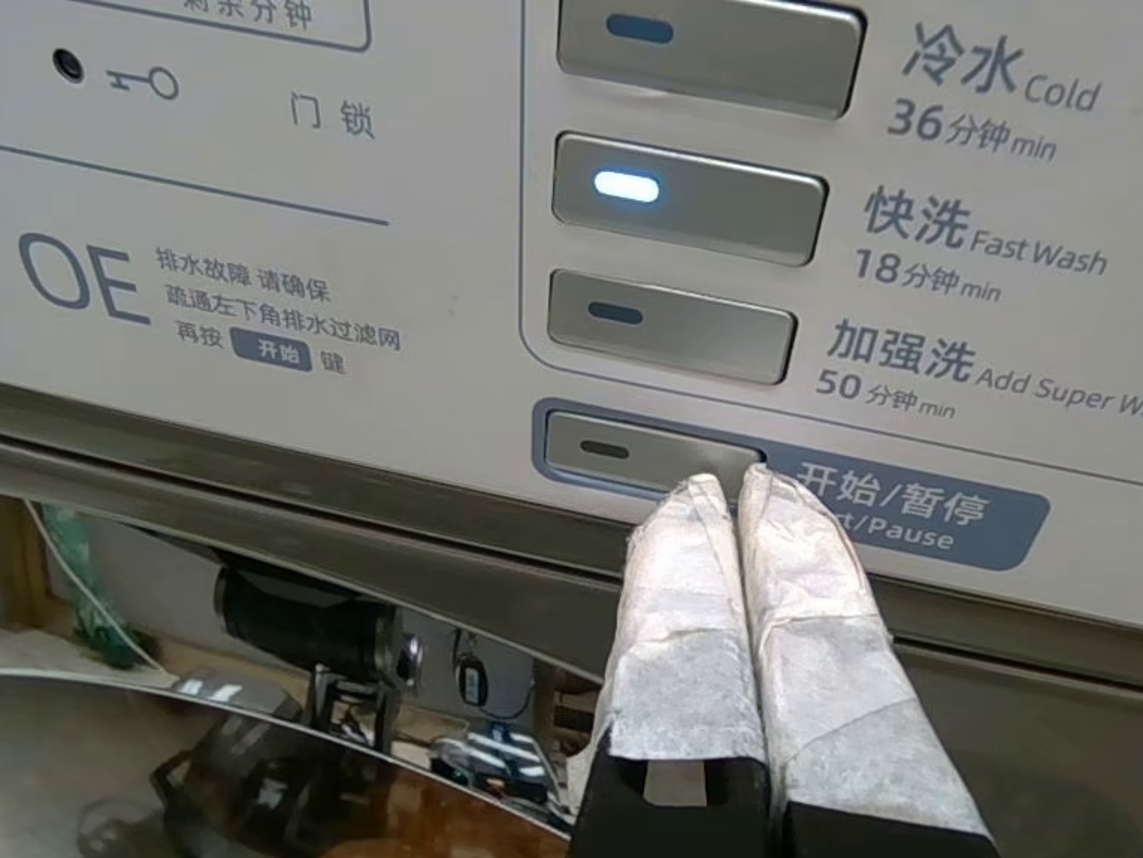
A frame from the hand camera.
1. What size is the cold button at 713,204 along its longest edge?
0.028 m
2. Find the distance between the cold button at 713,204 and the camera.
0.103 m
